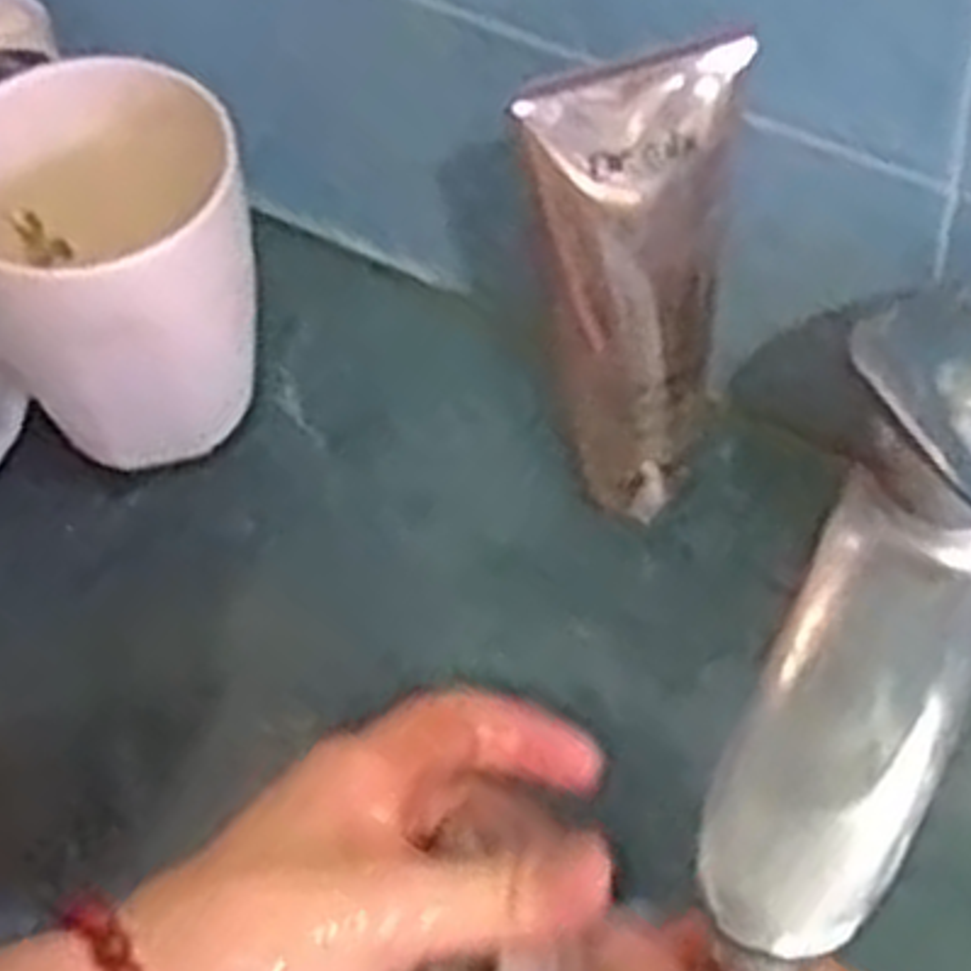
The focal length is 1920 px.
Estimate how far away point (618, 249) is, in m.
0.486
